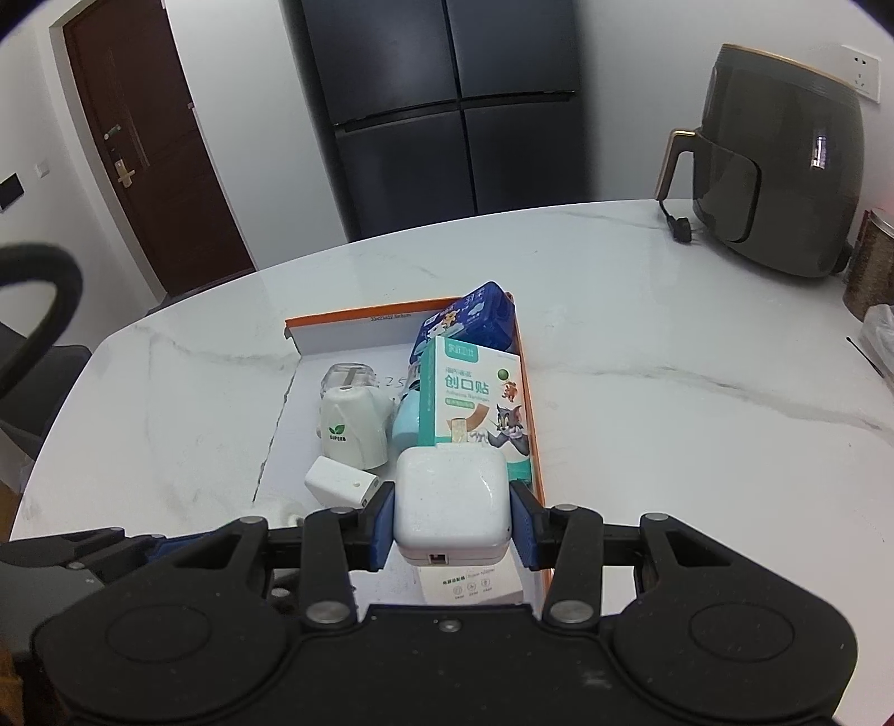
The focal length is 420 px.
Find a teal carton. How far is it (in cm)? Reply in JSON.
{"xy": [470, 386], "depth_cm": 28.1}
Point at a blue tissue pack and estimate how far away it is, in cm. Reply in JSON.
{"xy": [479, 319], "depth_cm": 31.5}
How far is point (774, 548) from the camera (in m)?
0.22
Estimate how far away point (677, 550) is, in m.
0.08
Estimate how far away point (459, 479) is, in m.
0.13
